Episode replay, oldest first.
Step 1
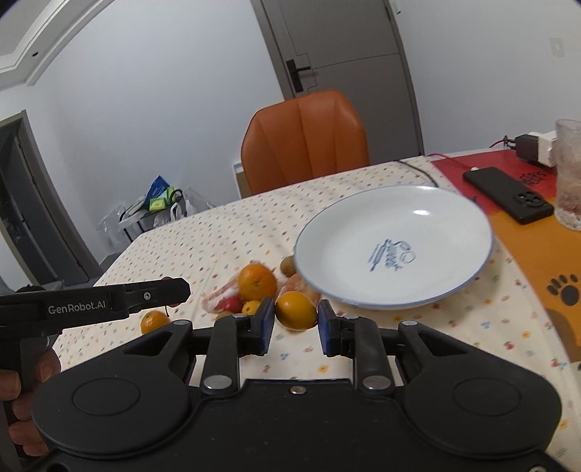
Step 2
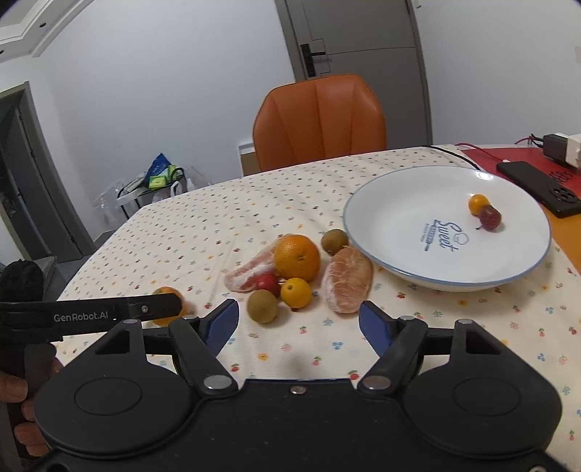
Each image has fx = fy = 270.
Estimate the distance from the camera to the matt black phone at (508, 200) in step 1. 286 mm.
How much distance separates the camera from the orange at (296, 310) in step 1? 128 mm.
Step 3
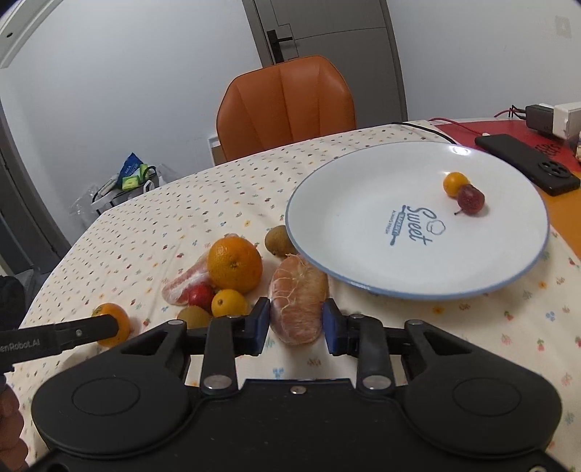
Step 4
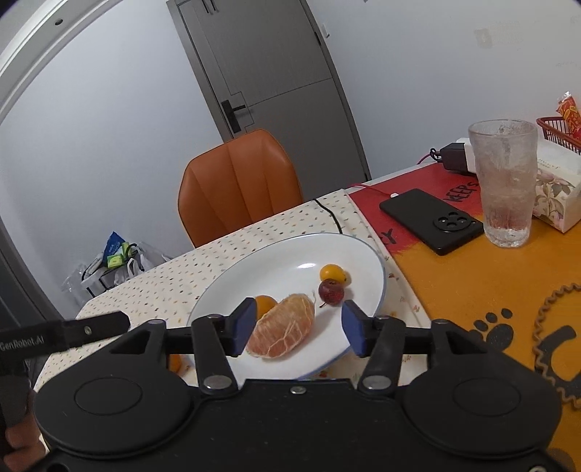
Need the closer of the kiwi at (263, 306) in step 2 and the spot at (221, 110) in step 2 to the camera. The kiwi at (263, 306) in step 2.
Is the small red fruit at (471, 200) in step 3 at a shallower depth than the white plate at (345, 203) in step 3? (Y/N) Y.
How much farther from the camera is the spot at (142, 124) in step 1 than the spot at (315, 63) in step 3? 996 mm.
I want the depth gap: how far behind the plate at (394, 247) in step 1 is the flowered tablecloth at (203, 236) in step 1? 201 mm.
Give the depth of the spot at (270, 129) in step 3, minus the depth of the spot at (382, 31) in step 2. -418 mm.
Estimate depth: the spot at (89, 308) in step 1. 98 mm.
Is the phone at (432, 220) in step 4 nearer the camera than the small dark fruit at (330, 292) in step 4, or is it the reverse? The small dark fruit.
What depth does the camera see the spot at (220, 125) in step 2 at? 1799 mm.
